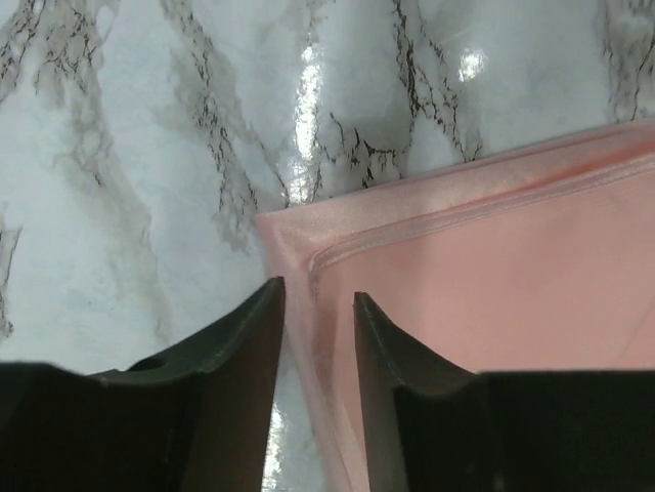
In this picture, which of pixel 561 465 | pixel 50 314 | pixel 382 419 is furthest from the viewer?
pixel 50 314

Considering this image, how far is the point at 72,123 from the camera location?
177 mm

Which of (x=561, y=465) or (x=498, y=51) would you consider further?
(x=498, y=51)

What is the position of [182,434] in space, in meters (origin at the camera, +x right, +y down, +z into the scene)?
(-0.022, 0.028, 0.060)

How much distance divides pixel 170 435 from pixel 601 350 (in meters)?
0.20

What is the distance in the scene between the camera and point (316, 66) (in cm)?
18.2

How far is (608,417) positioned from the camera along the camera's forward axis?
0.03 meters

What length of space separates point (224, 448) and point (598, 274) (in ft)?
0.61

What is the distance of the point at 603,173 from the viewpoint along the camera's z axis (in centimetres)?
18.6

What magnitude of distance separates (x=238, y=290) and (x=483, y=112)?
0.14 meters

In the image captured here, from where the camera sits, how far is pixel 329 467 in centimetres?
18.5

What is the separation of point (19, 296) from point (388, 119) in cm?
18.4

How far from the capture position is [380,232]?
0.18m

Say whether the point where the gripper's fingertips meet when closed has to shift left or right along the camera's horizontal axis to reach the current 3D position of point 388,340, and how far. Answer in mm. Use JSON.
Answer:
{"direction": "right", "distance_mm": 20}

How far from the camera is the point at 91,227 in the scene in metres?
0.18

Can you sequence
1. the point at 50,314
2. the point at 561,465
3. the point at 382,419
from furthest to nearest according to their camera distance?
the point at 50,314, the point at 382,419, the point at 561,465

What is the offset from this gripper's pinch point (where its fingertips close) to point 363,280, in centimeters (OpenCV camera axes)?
(2.2, -0.5, 3.3)

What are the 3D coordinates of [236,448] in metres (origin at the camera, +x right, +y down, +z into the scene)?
(-0.022, 0.046, 0.093)

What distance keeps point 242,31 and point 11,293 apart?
157 mm

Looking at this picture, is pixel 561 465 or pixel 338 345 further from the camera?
pixel 338 345

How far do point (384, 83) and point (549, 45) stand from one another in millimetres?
81

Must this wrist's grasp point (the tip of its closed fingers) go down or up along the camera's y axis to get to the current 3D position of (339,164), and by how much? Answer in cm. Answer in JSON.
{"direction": "up", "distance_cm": 5.8}

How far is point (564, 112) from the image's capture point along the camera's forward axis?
18.9cm

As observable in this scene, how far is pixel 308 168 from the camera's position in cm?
18.3

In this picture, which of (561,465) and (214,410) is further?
(214,410)

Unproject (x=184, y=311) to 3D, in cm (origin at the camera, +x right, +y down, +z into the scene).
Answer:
(-6.6, 2.7, 18.1)

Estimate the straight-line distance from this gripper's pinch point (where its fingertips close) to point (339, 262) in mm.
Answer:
36
